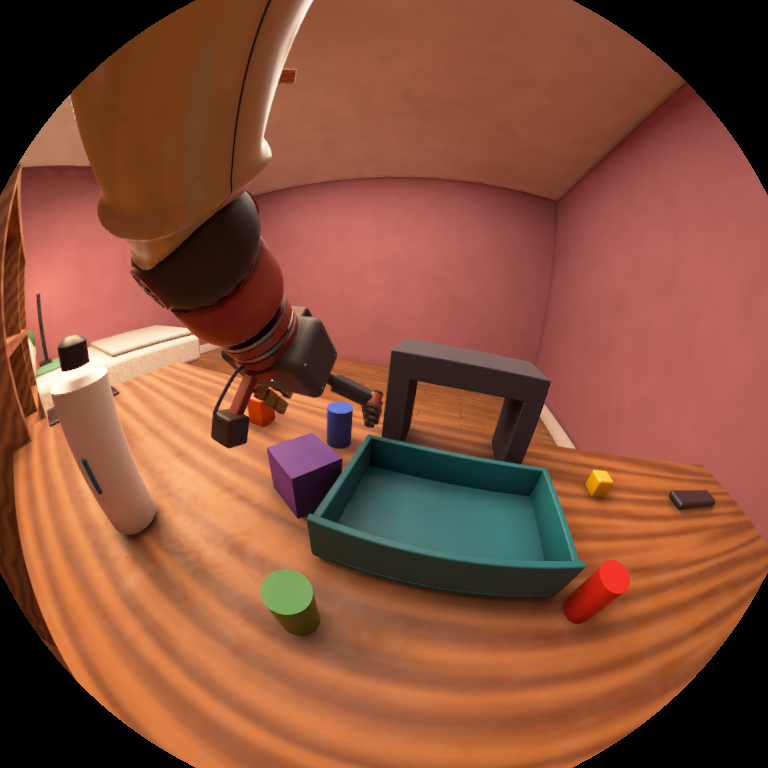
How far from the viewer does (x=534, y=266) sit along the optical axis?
273.4cm

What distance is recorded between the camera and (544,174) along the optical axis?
1802 mm

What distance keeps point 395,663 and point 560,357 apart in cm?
300.4

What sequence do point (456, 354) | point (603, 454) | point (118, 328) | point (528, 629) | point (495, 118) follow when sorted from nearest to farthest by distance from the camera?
1. point (528, 629)
2. point (456, 354)
3. point (603, 454)
4. point (495, 118)
5. point (118, 328)

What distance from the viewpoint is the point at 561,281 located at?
7.911 feet

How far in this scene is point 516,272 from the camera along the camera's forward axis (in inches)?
111.63

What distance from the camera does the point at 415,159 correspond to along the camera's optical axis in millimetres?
2228

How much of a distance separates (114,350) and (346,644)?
2.714 meters

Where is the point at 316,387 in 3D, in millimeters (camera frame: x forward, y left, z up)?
(209, 56, -3)

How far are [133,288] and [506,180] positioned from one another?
4.983 m

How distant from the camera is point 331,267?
3.475 m

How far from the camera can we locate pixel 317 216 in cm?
325.9

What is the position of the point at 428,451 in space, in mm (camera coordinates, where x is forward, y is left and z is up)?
(296, -53, -80)

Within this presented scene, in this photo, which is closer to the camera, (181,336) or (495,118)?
(495,118)

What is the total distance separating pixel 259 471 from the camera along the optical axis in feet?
0.971

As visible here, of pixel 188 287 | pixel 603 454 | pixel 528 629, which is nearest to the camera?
pixel 188 287

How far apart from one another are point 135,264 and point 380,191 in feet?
12.760

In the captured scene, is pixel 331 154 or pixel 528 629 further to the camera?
pixel 331 154

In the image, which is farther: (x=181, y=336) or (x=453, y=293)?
(x=453, y=293)

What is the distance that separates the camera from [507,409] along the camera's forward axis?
365mm

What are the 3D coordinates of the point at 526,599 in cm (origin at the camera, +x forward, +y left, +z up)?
(15.3, -13.2, -20.0)

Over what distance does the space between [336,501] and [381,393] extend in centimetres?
11.5

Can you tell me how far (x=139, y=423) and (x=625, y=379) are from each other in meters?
2.252
